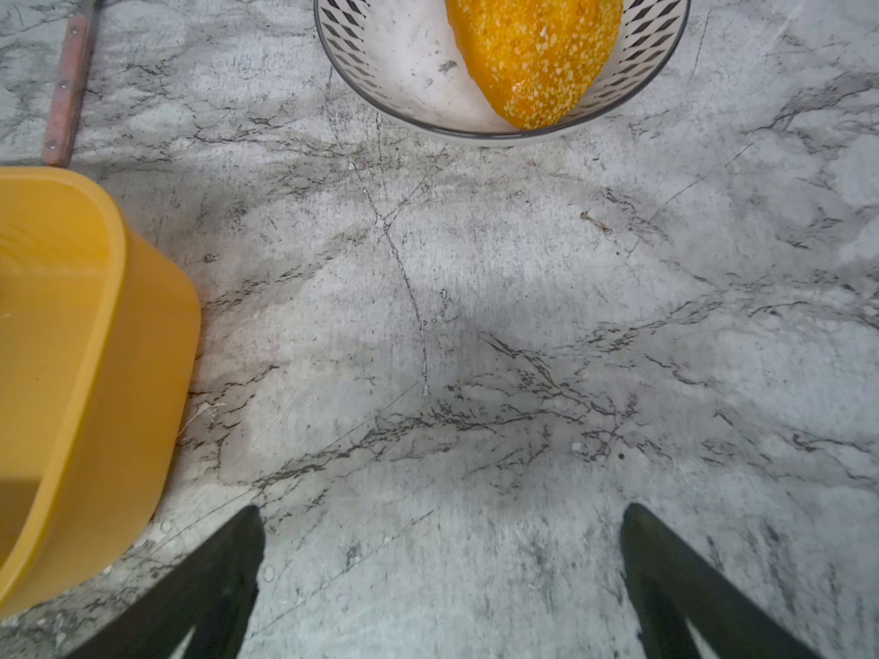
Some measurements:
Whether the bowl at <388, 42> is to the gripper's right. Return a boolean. False
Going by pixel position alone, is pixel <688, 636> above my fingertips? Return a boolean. False
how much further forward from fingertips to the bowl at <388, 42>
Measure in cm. Roughly 23 cm
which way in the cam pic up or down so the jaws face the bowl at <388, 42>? Up
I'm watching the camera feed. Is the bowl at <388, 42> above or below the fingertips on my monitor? Above
